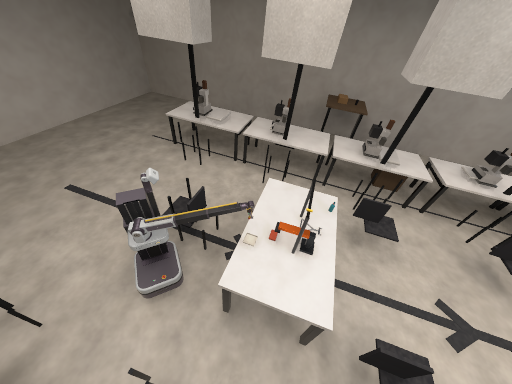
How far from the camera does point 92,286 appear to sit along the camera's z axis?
7.746 ft

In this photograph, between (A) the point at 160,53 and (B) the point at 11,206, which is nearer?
(B) the point at 11,206

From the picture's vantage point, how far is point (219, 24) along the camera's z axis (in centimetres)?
536.8

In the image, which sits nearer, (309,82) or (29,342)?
(29,342)

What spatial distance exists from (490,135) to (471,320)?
501.3cm

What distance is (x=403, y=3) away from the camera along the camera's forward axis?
4.117 meters

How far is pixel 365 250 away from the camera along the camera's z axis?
3123 mm

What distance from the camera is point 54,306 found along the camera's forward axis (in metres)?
2.178

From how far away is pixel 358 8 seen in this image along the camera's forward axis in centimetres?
436.4

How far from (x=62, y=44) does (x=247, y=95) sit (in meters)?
4.516

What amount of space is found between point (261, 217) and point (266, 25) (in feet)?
7.514

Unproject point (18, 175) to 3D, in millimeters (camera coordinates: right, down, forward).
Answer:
(-4230, -294, 3562)

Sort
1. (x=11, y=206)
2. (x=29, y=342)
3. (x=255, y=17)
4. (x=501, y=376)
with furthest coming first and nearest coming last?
(x=255, y=17) → (x=11, y=206) → (x=501, y=376) → (x=29, y=342)

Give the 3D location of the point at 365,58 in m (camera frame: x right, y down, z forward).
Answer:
(2.650, -3.231, 4.841)

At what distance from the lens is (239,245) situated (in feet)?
6.917

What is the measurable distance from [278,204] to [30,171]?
4.583 metres

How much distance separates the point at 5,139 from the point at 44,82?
4.836 feet

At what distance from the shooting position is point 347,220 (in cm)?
355.6

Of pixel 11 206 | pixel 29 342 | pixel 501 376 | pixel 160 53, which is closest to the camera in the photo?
pixel 29 342

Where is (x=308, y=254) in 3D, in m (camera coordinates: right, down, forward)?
(0.554, 0.660, 2.112)

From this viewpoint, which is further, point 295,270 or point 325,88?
point 325,88

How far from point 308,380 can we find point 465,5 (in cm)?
380.2

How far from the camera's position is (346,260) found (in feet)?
9.707
